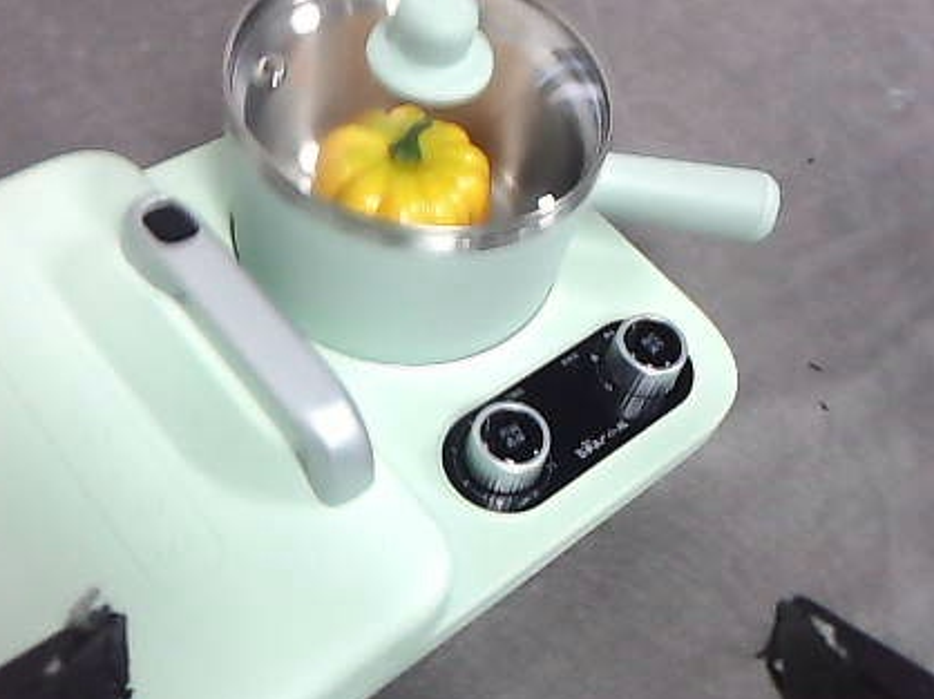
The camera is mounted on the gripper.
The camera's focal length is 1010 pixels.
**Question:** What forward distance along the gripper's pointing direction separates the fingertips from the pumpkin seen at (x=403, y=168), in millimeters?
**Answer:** Around 332 millimeters to go.

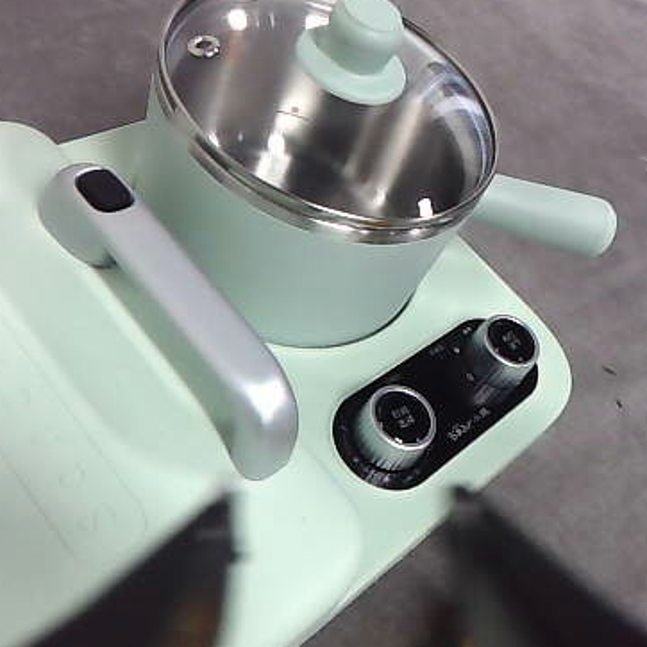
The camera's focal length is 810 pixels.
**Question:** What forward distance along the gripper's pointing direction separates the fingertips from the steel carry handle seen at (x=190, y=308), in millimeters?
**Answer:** Around 169 millimeters to go.

